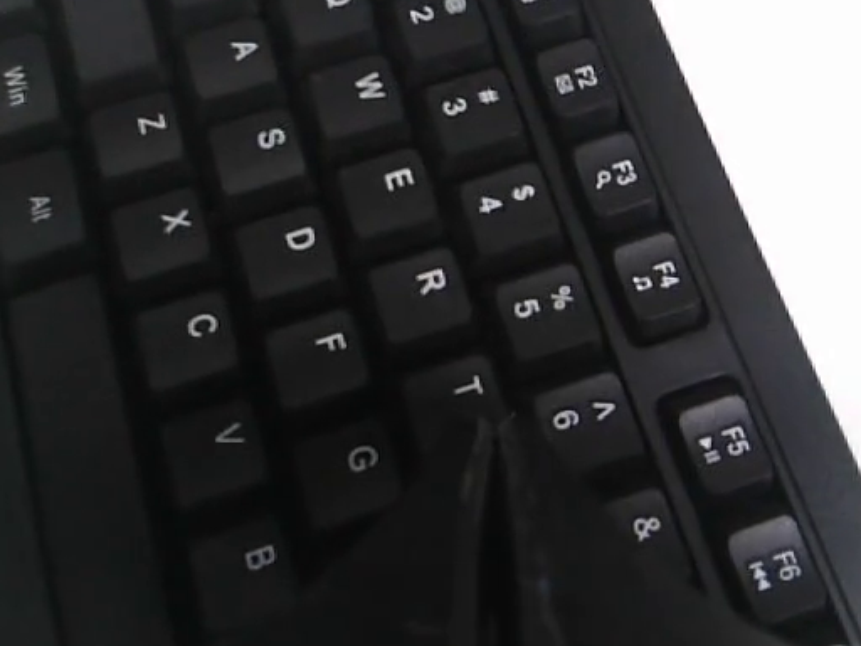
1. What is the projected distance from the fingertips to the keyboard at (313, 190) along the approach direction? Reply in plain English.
40 mm more.
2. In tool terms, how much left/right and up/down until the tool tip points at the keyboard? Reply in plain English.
Approximately 31 mm left and 39 mm up.
